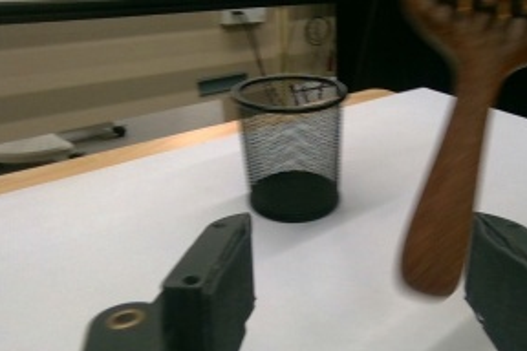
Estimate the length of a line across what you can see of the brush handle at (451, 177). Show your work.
Real size ≈ 9.7 cm
Edges: (425, 291), (476, 75)
Size in the image = √((476 - 425)² + (291 - 75)²) = 222 px
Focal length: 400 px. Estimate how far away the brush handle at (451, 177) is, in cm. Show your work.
Distance from the camera = focal length × real size / size in the image = 400 × 9.7 / 222 = 17.5 cm
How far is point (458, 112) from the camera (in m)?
0.176
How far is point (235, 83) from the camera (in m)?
1.561
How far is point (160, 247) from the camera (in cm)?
29.8
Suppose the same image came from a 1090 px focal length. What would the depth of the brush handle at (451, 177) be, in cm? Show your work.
Distance from the camera = focal length × real size / size in the image = 1090 × 9.7 / 222 = 47.6 cm
